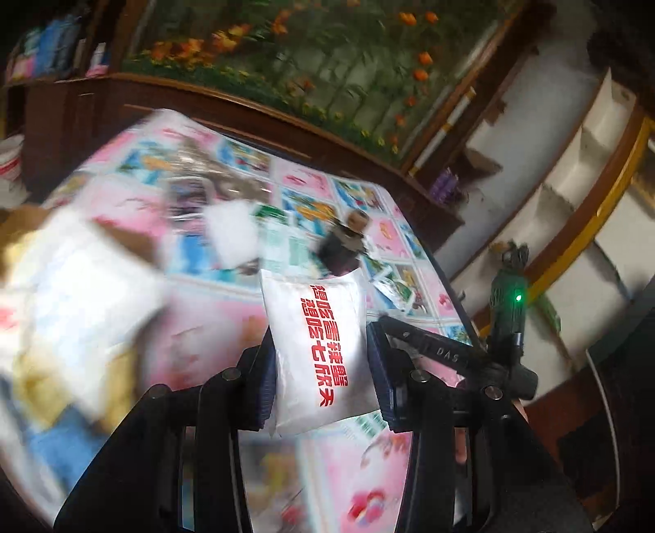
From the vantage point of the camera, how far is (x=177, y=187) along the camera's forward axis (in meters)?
0.290

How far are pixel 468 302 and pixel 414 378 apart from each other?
158.2 centimetres

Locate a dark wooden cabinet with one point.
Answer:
(122, 107)

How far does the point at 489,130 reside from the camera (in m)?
1.429

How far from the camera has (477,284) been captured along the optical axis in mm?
1333

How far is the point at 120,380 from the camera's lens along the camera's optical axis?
0.110 metres

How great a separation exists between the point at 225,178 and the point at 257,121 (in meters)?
0.943

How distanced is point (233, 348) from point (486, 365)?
22.4cm

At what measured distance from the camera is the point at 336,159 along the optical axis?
4.276 feet

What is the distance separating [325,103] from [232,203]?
1169 millimetres

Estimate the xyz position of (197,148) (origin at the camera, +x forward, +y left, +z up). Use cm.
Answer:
(31.5, 19.0, 18.0)

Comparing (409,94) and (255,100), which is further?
(409,94)

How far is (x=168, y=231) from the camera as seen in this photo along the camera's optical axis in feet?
0.878

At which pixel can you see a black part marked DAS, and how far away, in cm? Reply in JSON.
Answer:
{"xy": [433, 349], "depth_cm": 18.9}

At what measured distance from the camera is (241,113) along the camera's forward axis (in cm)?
100.6

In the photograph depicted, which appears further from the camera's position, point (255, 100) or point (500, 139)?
point (500, 139)

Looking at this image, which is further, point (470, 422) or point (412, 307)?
point (412, 307)

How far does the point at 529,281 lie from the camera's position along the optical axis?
1.032 metres

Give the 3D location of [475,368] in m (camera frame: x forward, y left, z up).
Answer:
(0.166, -0.122, -0.081)
